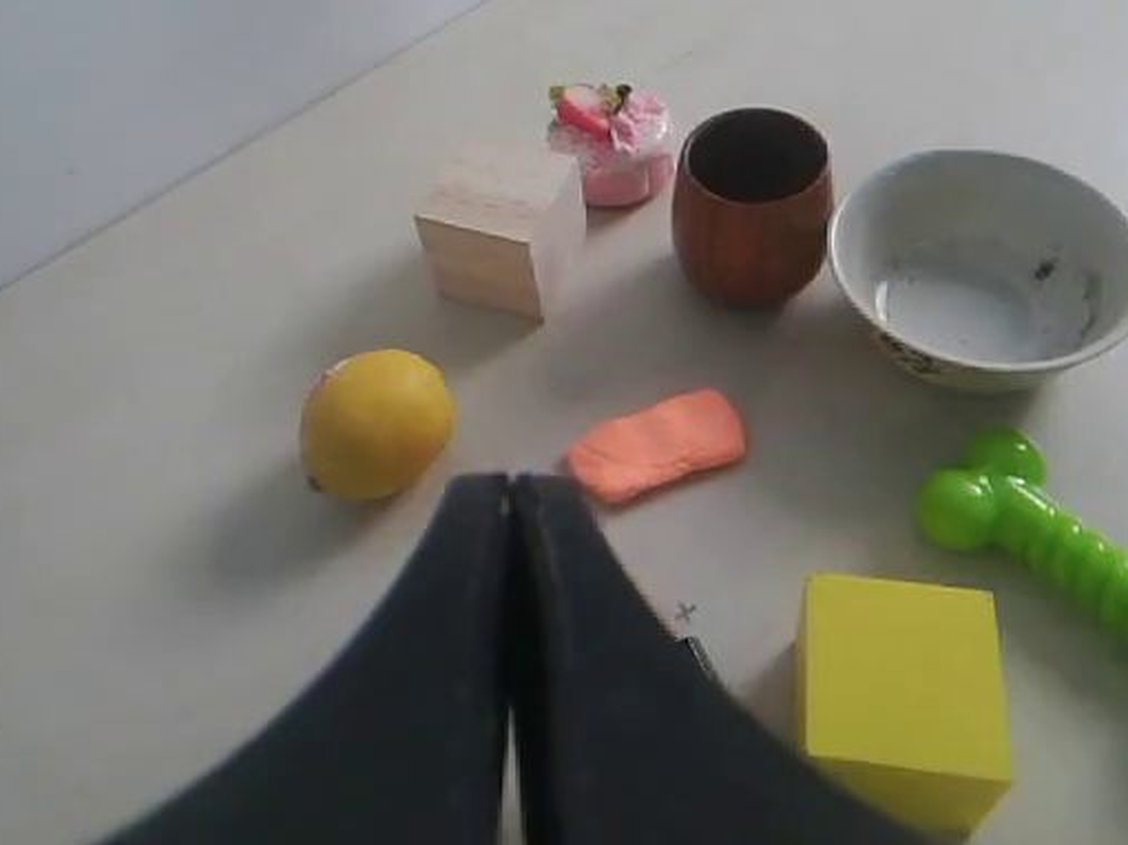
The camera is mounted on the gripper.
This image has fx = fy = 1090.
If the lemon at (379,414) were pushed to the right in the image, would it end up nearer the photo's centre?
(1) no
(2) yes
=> (2)
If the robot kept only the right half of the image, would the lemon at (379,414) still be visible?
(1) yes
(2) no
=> (2)
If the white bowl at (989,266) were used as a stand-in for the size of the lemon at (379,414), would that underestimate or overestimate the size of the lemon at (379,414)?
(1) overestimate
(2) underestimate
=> (1)
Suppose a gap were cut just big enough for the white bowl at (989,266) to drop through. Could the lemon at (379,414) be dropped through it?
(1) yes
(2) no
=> (1)
